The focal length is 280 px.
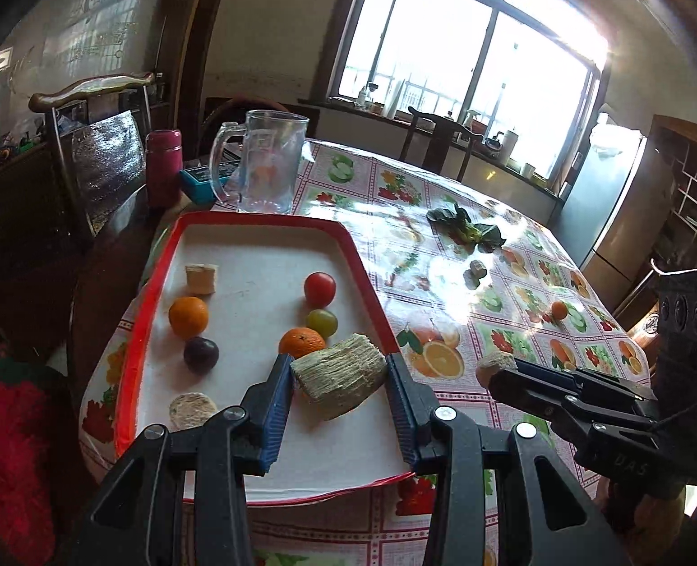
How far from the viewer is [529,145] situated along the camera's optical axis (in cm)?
146.4

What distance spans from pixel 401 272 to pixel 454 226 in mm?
216

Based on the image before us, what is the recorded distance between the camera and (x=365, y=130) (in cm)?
149.5

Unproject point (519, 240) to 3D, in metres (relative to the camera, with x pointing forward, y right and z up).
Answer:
(0.557, 0.402, 0.102)

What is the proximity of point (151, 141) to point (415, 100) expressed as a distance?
1.734 metres

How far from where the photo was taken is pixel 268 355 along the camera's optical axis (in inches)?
8.38

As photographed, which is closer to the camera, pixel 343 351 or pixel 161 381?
pixel 343 351

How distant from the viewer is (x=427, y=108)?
1.547 meters

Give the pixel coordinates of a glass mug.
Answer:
(267,159)

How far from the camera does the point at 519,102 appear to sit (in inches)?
52.32

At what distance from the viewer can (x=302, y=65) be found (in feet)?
4.234

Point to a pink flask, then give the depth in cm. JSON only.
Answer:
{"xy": [163, 167], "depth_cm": 35.1}

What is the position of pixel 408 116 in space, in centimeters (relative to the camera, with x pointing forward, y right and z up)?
(149.5, 38.4, 105.0)

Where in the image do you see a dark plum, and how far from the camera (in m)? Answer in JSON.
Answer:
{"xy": [200, 353], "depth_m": 0.174}

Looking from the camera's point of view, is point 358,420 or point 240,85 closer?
point 358,420

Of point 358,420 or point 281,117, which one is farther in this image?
point 281,117

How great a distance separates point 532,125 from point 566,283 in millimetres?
1603

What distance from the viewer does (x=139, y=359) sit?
0.506ft

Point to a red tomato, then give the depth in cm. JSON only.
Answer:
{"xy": [320, 283], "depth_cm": 25.8}

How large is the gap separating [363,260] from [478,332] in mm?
171

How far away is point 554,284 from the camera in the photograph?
1.600ft

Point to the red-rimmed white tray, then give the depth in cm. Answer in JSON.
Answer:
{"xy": [258, 260], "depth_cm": 29.7}
